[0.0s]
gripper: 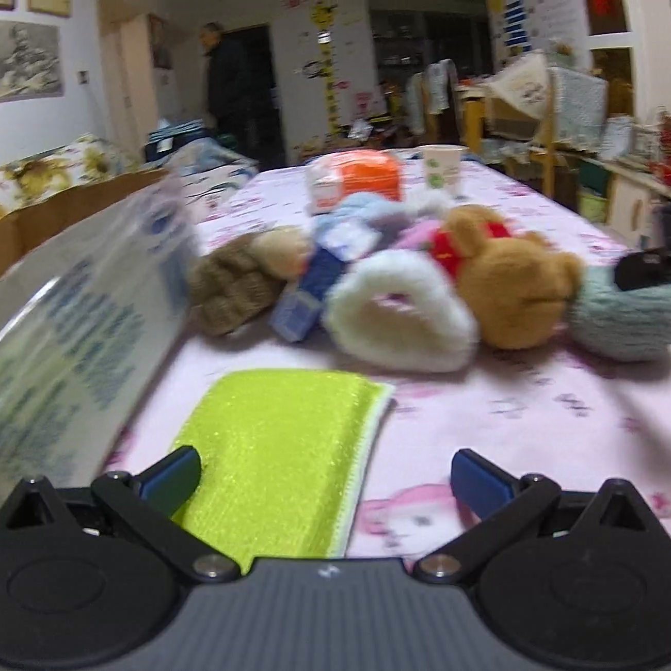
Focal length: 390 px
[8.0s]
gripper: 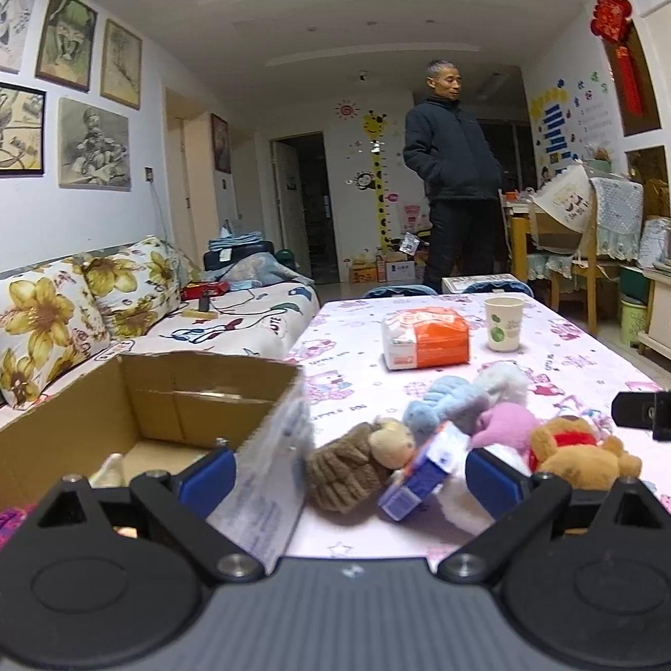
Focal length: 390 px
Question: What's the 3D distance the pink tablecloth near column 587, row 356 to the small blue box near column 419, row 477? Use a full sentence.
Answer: The pink tablecloth near column 587, row 356 and the small blue box near column 419, row 477 sit about 41.4 centimetres from each other.

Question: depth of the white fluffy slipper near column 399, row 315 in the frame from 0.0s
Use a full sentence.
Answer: The white fluffy slipper near column 399, row 315 in the frame from 0.0s is at a depth of 17.6 centimetres.

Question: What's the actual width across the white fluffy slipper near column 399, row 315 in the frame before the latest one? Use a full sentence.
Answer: From the image, the width of the white fluffy slipper near column 399, row 315 in the frame before the latest one is estimated at 7.3 centimetres.

